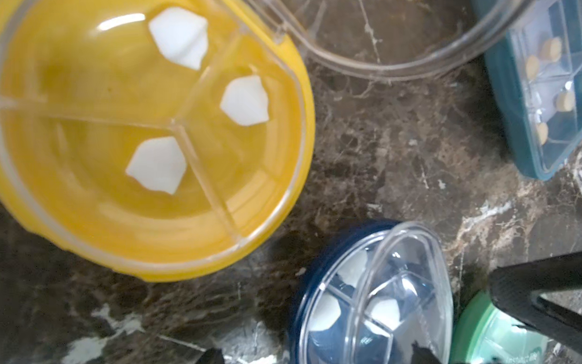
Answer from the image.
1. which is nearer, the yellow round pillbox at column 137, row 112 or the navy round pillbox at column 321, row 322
yellow round pillbox
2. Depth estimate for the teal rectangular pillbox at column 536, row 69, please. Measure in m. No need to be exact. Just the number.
0.15
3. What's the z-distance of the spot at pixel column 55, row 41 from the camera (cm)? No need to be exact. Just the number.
7
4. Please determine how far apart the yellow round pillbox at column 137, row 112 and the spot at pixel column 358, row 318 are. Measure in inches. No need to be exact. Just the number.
4
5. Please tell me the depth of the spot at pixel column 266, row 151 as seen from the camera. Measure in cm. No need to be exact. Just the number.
10
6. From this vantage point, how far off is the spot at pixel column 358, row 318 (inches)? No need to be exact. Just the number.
4
